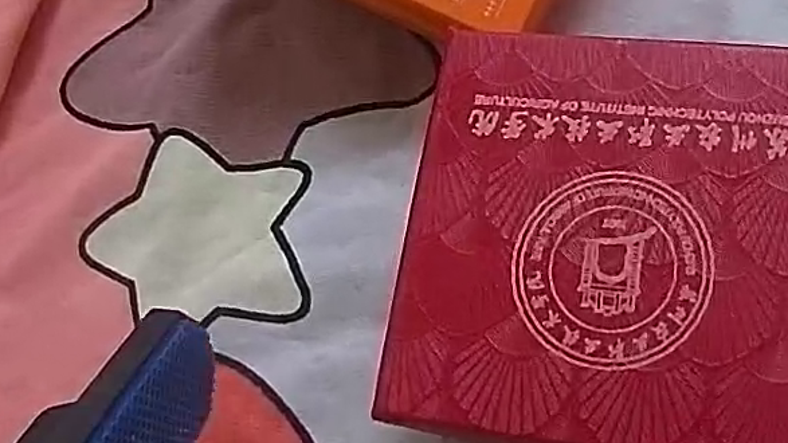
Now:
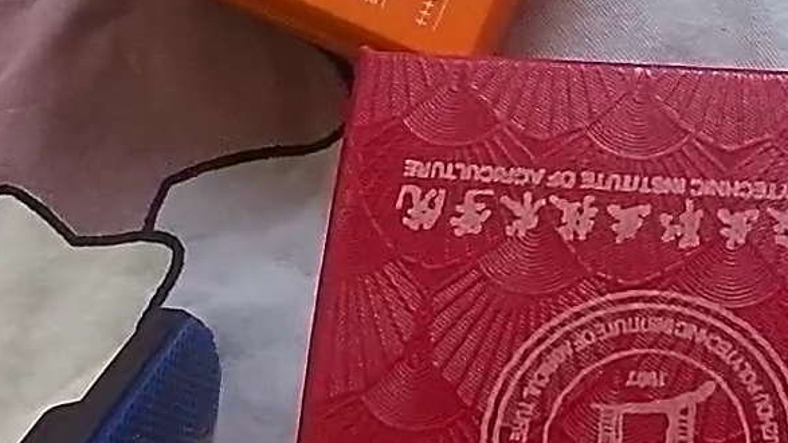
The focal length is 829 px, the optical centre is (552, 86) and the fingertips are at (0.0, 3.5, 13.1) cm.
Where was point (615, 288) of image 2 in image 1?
[598, 169]
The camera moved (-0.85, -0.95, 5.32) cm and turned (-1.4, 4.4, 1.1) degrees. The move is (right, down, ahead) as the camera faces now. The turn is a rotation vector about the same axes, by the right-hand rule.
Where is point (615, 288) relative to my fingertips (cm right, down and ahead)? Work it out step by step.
Match in image 1: (598, 169)
Lens distortion: small
Without the rotation = (598, 169) rotated by (1.4, -4.4, -1.1) degrees = (536, 148)
Disparity in y = 148 − 288 = -140 px
Pixels from centre = 148 − 86 = 62 px
Depth = (focal length × move down − pixels from centre × move ahead) / disparity = (829 × (-0.95) − 62 × 5.32) / (-140) = (-787.55 − 329.84) / (-140) = -1117.39 / (-140) = 8.0 cm
Right of the camera = (x − centre x) × depth / focal length = (615 − 552) × 8.0 / 829 = 0.6 cm
Down from the camera = (y − centre y) × depth / focal length = (288 − 86) × 8.0 / 829 = 1.9 cm
From the fingertips = (right, down, depth) − fingertips = (0.6, 1.9, 8.0) − (0.0, 3.5, 13.1) = (0.6, -1.6, -5.1) cm
Between the fingers? no
